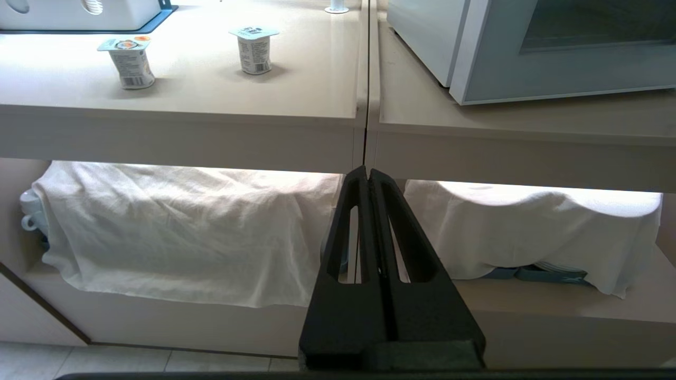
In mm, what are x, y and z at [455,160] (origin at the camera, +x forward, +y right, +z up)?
(500, 169, 49)

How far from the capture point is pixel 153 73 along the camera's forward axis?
560mm

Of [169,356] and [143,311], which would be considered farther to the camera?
[169,356]

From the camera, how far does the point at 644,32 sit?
1.471 ft

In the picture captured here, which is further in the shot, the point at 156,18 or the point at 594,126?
the point at 156,18

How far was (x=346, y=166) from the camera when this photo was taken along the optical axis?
1.748 ft

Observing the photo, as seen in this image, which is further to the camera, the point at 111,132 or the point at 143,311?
the point at 143,311

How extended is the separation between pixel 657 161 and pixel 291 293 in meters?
0.709

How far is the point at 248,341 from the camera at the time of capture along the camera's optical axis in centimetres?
102.5

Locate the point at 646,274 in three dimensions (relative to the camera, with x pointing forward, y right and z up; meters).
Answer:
(0.894, 0.802, -0.211)

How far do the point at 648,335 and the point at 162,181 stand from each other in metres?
1.257

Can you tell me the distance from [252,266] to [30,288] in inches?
23.55

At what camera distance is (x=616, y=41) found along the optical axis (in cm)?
44.9

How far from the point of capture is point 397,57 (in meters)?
0.619

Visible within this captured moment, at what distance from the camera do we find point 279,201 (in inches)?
30.06

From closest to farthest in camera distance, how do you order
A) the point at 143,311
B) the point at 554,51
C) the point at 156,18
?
the point at 554,51
the point at 156,18
the point at 143,311

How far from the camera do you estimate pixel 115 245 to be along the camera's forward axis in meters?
0.854

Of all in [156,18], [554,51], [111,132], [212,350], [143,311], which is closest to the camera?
[554,51]

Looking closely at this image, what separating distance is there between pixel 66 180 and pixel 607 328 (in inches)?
54.30

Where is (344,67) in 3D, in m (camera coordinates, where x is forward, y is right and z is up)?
(0.585, 0.010, 0.215)

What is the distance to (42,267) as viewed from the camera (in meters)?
0.874

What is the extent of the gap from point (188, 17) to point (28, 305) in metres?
0.861

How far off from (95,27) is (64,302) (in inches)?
28.46
